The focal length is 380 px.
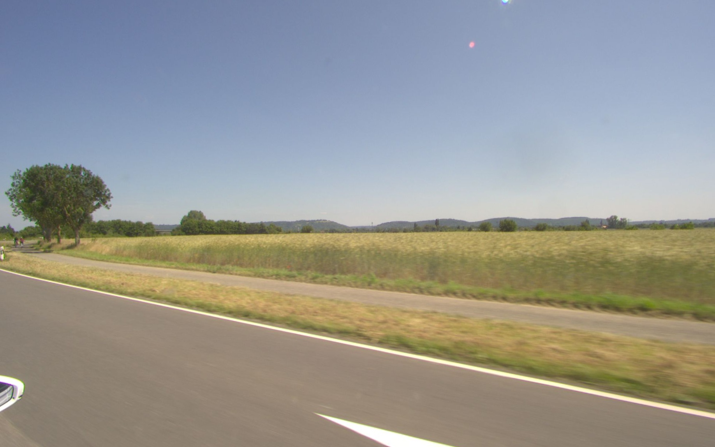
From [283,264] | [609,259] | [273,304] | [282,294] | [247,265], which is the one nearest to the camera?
[273,304]

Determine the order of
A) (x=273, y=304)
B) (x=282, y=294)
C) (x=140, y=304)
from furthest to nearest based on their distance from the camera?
(x=282, y=294) > (x=140, y=304) > (x=273, y=304)

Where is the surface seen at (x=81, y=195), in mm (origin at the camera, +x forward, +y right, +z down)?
(43405, -30918, -3009)

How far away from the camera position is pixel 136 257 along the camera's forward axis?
25065 millimetres

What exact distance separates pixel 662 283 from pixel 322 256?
1134 cm

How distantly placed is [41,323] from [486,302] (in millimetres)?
9318

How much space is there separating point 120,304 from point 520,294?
32.2ft

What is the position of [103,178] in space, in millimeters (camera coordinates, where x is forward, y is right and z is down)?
(44948, -29545, -4978)

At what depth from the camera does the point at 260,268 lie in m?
16.3

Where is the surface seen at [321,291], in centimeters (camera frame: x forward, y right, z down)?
(1128, -107, 195)

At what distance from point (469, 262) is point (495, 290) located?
2.16 metres

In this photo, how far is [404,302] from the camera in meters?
9.50

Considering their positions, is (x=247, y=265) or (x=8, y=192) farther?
(x=8, y=192)

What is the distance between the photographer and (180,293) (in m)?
10.1

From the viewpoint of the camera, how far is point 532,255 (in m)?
11.8

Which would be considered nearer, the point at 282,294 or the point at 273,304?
the point at 273,304

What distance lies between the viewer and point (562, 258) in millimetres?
10685

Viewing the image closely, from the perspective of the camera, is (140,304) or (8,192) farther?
(8,192)

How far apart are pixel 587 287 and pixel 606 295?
891 millimetres

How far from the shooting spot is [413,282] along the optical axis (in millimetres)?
11813

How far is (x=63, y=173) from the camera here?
4091 centimetres

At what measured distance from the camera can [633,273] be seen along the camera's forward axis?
396 inches

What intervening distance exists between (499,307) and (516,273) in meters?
2.79
